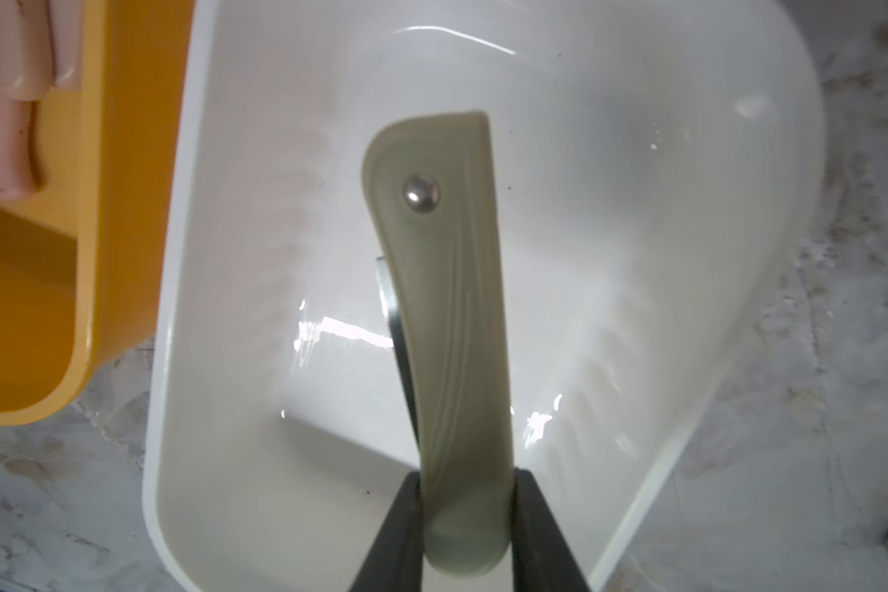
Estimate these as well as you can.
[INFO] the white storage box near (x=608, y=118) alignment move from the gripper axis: 5.4cm right, 7.4cm up
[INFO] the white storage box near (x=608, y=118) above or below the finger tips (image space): above
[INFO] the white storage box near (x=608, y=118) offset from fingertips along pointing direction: 9.8cm
